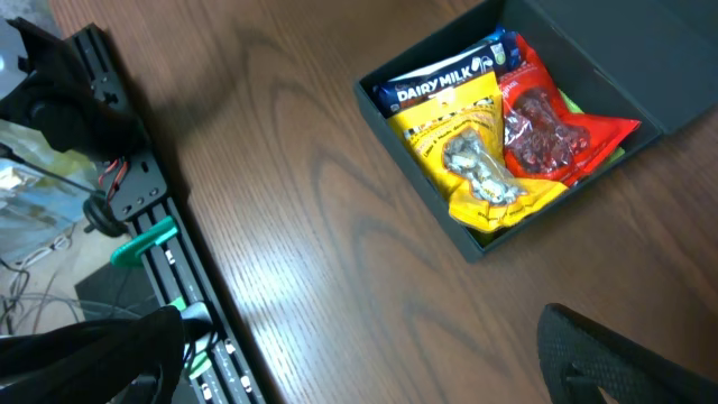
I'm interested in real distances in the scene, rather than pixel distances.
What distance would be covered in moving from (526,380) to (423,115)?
0.267m

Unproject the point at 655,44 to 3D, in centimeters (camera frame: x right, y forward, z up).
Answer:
(30.0, 36.1, 15.6)

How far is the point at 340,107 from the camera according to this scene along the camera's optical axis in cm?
43.3

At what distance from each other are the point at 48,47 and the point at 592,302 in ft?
1.820

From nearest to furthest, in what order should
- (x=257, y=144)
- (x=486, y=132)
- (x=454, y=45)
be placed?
(x=486, y=132)
(x=454, y=45)
(x=257, y=144)

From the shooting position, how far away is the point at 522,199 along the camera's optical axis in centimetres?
29.7

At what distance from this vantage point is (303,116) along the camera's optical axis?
438 millimetres

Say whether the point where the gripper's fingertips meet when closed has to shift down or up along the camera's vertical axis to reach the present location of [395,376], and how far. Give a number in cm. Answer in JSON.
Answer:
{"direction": "down", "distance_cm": 13.5}

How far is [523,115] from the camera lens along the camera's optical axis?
337 mm

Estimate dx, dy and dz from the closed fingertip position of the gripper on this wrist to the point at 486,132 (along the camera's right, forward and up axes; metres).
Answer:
(0.115, 0.224, 0.094)

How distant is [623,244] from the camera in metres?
0.349

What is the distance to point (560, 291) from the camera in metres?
0.346

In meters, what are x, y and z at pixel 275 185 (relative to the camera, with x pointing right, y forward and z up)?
(-0.092, 0.421, 0.017)

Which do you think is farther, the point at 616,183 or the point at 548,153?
the point at 616,183

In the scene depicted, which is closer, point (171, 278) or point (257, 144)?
point (171, 278)

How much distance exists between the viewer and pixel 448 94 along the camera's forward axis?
351 millimetres

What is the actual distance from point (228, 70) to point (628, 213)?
48.6cm

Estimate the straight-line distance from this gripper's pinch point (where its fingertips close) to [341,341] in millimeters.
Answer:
292

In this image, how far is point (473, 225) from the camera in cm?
29.7

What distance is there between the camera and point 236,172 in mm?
433

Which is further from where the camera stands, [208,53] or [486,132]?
[208,53]

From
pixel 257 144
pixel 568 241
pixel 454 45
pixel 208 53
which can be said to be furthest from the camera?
pixel 208 53

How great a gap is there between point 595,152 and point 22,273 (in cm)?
168.4

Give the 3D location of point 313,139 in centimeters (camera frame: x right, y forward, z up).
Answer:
(-4.9, 42.8, 7.1)

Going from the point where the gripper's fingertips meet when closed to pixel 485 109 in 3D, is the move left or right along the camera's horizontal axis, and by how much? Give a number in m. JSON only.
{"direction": "right", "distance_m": 0.117}

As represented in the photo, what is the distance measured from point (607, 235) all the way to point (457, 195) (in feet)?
0.539

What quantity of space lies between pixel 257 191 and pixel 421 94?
0.693 ft
